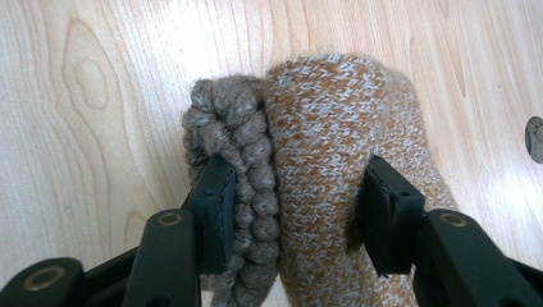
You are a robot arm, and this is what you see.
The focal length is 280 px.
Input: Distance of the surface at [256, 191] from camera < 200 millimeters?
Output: Yes.
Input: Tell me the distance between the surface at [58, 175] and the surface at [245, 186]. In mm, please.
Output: 95
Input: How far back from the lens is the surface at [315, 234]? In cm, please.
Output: 8.5
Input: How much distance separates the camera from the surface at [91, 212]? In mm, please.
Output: 130
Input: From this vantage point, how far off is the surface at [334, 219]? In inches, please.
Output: 3.3
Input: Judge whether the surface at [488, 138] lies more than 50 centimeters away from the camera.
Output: No.
